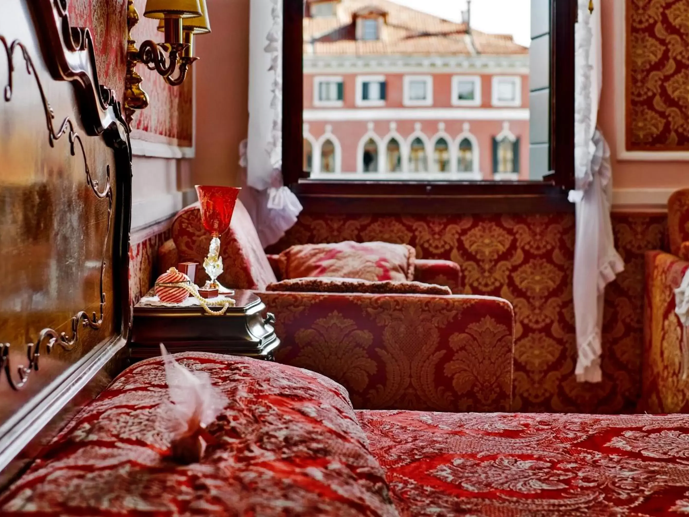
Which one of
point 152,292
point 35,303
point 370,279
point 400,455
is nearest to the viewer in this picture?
point 35,303

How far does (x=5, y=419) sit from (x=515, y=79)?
4703 mm

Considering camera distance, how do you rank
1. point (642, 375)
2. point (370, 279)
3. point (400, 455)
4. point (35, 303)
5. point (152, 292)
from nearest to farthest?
1. point (35, 303)
2. point (400, 455)
3. point (152, 292)
4. point (370, 279)
5. point (642, 375)

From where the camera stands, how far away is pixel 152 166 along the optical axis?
115 inches

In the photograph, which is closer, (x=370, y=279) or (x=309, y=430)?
(x=309, y=430)

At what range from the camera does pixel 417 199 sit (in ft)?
13.1

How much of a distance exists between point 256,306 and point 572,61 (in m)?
2.34

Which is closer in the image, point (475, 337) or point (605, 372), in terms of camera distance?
point (475, 337)

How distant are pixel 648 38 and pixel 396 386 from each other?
7.79 ft

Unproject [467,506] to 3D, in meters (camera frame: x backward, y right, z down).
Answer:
(-1.14, 0.17, 0.34)

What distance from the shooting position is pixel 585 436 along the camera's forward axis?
1.48m

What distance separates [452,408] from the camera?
2.52 meters

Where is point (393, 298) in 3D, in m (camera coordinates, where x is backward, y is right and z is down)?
(-2.51, 0.15, 0.12)

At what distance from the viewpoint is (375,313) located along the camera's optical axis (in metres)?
2.50

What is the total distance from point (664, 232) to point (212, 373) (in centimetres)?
318

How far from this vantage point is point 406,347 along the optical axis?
2.51m

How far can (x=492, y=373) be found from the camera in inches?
98.8

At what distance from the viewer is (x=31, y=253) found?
1061 millimetres

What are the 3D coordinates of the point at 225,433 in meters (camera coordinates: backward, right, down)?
(-1.04, -0.15, 0.22)

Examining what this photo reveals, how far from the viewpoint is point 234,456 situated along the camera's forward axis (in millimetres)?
973

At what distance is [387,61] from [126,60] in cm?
337

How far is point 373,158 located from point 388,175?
1.95 ft

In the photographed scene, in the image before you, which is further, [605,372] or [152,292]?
[605,372]
